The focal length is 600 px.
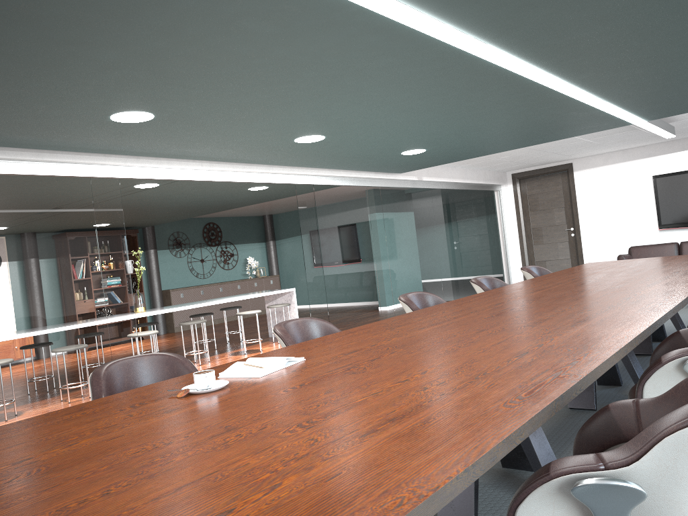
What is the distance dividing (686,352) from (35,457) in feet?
6.13

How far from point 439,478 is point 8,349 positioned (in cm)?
378

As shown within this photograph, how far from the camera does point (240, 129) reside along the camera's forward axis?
415 centimetres

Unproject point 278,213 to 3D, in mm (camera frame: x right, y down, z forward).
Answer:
(-1508, -1028, 13715)

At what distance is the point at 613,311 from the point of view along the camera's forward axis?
2.51 metres

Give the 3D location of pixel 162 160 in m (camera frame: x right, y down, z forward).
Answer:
(-1.48, -0.79, 4.86)

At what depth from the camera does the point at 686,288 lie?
3005mm

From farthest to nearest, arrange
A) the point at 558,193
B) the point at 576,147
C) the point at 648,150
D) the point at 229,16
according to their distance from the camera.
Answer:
the point at 558,193 → the point at 648,150 → the point at 576,147 → the point at 229,16

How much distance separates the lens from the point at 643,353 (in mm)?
4745

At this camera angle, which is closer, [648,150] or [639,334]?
[639,334]

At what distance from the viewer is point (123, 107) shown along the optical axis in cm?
330

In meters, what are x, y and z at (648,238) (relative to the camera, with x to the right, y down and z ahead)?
(4.63, -0.30, 9.08)

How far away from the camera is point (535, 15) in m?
2.65

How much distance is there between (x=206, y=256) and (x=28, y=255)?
8506mm

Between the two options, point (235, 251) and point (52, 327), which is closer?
point (52, 327)

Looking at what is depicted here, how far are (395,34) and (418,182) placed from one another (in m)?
5.53

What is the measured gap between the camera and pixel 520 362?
67.8 inches

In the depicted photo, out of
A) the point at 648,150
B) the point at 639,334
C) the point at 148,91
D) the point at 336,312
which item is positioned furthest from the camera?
the point at 648,150

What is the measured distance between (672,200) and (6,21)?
895 cm

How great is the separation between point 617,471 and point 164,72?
255 cm

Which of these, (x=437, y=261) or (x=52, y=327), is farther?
(x=437, y=261)

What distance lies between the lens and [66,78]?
2.74 metres

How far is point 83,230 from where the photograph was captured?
4.37 meters
